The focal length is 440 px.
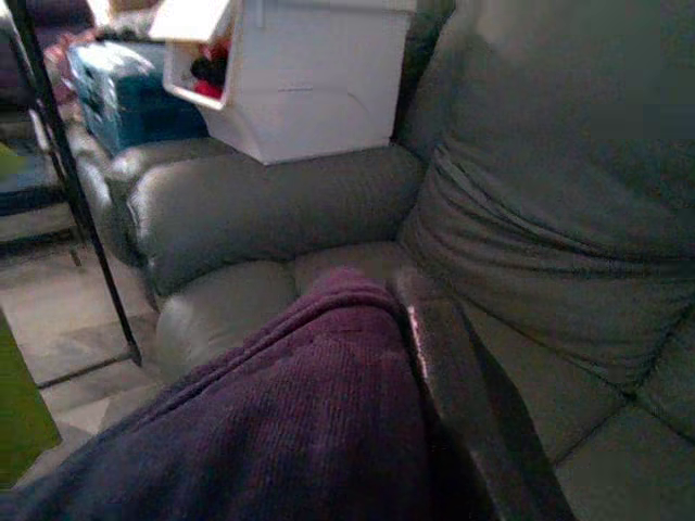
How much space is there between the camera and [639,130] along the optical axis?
0.570 m

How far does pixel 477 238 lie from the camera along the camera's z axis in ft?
2.417

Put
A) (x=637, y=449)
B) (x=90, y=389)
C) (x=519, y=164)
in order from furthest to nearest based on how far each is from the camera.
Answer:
(x=90, y=389) → (x=519, y=164) → (x=637, y=449)

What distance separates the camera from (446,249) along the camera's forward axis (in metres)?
0.771

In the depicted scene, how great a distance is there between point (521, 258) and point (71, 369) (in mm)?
1067

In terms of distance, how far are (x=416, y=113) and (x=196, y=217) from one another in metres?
0.498

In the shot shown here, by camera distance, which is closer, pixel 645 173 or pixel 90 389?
pixel 645 173

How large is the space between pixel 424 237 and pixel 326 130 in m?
0.275

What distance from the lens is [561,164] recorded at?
64.4cm

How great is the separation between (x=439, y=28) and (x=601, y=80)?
0.474m

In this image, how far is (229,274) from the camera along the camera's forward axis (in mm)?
714

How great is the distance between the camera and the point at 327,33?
0.753 m

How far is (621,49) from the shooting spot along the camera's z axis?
0.574m

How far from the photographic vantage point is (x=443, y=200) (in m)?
0.788

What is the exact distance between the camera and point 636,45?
56.1 centimetres

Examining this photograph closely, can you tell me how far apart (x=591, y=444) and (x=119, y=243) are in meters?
0.987

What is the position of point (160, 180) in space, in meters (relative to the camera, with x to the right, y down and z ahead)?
(-0.317, -0.125, 0.748)

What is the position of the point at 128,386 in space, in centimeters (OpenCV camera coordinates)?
(-51.9, 31.8, 104.6)

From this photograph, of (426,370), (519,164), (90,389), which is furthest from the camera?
(90,389)

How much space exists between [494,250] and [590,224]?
0.145 meters

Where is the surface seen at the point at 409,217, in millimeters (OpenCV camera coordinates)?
(127, -72, 873)

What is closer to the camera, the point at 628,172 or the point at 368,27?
the point at 628,172

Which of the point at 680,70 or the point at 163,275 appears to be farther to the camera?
the point at 163,275
